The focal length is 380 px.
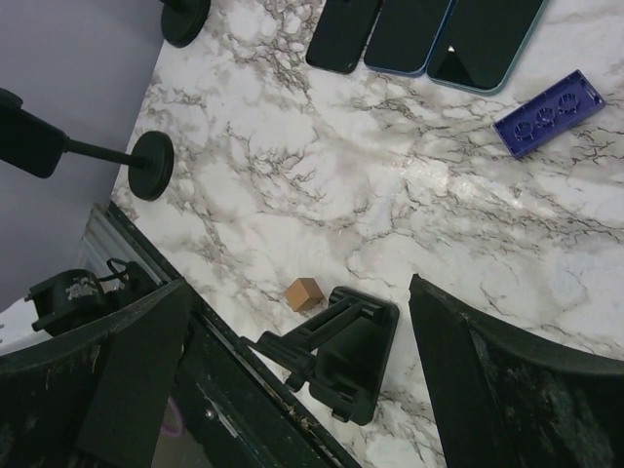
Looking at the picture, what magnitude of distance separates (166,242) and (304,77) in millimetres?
315

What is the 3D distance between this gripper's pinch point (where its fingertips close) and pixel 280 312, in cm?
28.4

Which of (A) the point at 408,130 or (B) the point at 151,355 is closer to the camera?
(B) the point at 151,355

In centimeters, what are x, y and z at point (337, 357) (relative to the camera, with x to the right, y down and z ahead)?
(2.2, 11.5, 36.4)

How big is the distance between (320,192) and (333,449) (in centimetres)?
25.9

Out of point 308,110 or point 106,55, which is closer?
point 308,110

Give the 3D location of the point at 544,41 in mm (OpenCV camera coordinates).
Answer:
(177, -149, 290)

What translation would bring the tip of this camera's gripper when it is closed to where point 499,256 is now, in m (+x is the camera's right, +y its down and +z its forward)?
(0.150, -0.003, 0.146)

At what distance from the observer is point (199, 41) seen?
574mm

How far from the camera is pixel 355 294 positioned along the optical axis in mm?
356

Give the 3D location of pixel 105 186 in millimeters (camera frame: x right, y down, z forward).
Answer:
(-401, -95, 730)

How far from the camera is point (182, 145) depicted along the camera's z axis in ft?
1.874

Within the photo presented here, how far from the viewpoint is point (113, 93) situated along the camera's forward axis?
26.03 inches

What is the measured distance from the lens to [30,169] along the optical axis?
18.68 inches

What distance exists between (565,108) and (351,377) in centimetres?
27.6

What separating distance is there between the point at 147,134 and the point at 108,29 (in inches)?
7.31

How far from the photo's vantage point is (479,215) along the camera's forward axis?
12.09 inches

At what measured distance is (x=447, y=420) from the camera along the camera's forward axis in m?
0.107

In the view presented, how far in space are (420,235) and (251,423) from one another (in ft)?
0.945

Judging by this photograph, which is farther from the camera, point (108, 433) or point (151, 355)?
point (151, 355)

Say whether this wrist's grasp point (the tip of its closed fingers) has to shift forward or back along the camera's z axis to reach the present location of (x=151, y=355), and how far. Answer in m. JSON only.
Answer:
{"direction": "back", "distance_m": 0.037}

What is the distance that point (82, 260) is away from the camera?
74.0 cm

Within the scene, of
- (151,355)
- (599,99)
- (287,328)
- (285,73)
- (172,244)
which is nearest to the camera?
(151,355)

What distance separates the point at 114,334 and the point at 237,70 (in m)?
0.489

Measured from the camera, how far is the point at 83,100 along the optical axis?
63.5cm

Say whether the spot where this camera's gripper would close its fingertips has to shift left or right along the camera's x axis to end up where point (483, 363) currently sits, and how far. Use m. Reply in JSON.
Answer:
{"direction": "right", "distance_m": 0.043}

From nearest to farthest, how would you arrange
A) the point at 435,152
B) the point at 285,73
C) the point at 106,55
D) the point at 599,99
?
1. the point at 599,99
2. the point at 435,152
3. the point at 285,73
4. the point at 106,55
